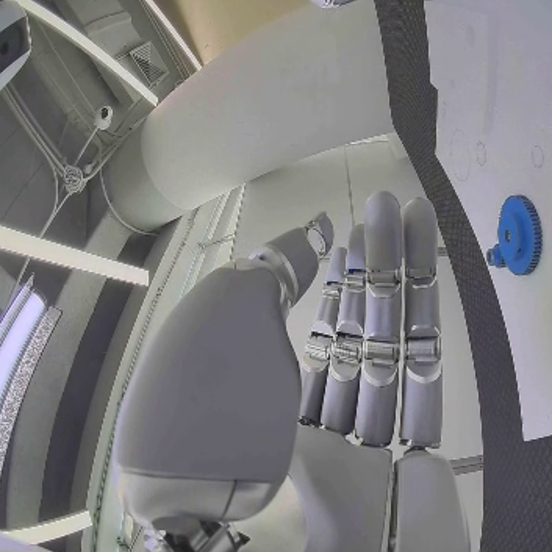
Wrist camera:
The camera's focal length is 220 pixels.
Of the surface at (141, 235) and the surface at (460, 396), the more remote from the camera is the surface at (141, 235).
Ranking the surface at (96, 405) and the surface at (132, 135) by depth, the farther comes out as the surface at (132, 135).
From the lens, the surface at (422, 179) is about 41 centimeters away.
